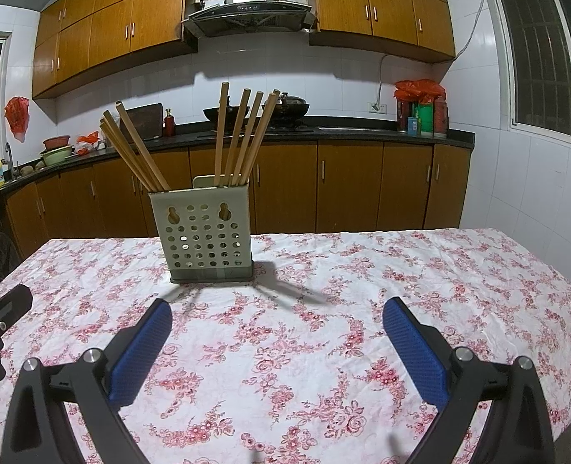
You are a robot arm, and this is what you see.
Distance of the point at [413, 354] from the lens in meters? about 0.08 metres
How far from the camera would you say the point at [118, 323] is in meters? about 0.27 metres
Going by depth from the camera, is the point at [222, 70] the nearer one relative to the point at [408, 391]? no
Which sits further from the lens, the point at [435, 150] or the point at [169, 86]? the point at [169, 86]
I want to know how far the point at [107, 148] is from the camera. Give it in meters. about 1.71 metres
